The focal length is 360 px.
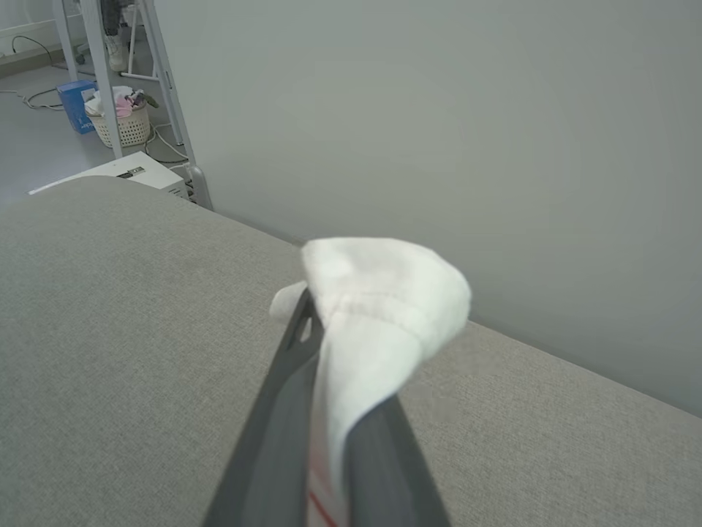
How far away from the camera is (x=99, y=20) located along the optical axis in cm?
92.4

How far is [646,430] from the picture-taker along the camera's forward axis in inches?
12.69

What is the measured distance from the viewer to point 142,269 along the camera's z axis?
0.402 m

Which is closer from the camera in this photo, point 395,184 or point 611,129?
point 611,129

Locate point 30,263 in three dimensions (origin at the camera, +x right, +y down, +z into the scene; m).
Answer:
(-0.400, 0.000, 0.404)

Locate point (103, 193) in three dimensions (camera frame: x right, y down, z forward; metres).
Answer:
(-0.400, -0.113, 0.541)

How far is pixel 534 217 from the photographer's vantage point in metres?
0.463

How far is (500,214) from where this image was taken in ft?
1.585

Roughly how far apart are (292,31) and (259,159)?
252 millimetres

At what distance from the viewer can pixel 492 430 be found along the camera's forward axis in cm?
30.5

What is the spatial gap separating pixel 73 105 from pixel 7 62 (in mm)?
1375

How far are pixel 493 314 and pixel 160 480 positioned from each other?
1.645ft

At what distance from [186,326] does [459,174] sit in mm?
378

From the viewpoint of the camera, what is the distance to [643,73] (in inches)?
12.98

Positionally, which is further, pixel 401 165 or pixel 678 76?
pixel 401 165

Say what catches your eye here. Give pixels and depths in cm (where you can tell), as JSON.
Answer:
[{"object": "pale wall", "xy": [505, 132], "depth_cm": 42.0}, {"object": "wicker basket", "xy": [121, 124]}]

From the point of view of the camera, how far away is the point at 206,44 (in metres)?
0.583
